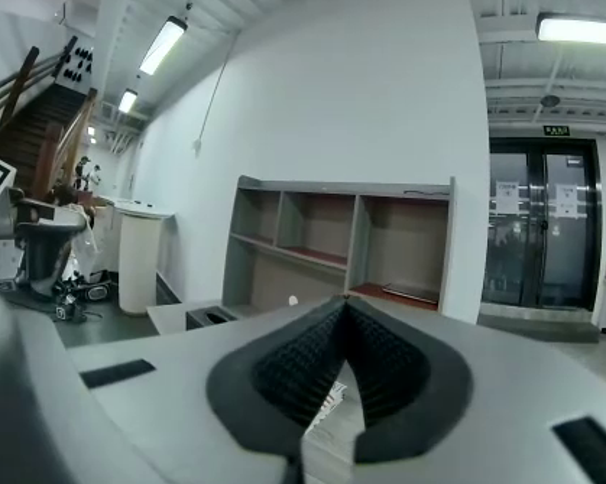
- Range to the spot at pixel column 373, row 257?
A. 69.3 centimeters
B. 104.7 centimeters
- A. 69.3 centimeters
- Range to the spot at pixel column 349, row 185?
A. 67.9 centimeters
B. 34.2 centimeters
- A. 67.9 centimeters
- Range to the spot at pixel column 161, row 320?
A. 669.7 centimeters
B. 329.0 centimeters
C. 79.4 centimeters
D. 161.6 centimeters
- C. 79.4 centimeters
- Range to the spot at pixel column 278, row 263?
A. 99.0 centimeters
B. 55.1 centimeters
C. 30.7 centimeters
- A. 99.0 centimeters
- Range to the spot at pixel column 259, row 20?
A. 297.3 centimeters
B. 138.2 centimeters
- B. 138.2 centimeters
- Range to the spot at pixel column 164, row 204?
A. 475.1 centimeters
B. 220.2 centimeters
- B. 220.2 centimeters
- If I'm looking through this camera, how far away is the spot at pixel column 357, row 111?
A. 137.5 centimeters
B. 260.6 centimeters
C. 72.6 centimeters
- C. 72.6 centimeters
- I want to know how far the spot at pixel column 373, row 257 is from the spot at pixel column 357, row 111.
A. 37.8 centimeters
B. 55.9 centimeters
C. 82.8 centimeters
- B. 55.9 centimeters
